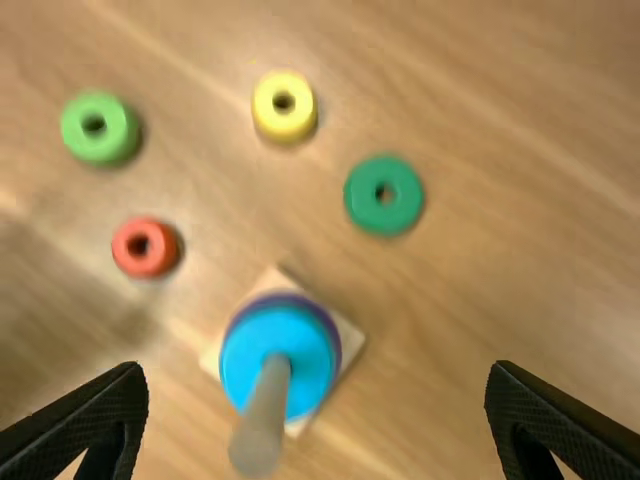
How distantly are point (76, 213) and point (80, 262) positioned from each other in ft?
0.12

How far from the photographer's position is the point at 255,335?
0.23 metres

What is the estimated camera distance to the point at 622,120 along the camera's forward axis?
0.31 m

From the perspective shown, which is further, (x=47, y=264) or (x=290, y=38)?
(x=290, y=38)

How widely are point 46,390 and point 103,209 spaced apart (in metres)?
0.14

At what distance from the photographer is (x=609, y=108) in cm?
31.0

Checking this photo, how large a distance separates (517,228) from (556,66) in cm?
13.9

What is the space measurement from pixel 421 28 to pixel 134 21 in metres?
0.23

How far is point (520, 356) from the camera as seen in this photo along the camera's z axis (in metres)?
0.29

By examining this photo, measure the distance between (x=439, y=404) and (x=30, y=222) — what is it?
33.4 cm

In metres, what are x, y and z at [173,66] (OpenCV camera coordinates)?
(-0.110, -0.138, 0.304)

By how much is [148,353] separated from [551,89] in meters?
0.38

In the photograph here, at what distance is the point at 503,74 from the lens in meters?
0.31

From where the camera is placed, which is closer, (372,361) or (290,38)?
(372,361)

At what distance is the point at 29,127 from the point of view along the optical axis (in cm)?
29.5

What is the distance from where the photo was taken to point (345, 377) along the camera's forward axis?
28.4cm

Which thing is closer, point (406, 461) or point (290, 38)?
point (406, 461)

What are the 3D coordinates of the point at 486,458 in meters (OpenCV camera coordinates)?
(0.127, 0.159, 0.282)

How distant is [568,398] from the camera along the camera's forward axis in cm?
7.1

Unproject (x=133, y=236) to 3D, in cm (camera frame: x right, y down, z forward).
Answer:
(-12.6, -0.4, 27.2)

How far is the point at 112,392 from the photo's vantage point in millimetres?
80
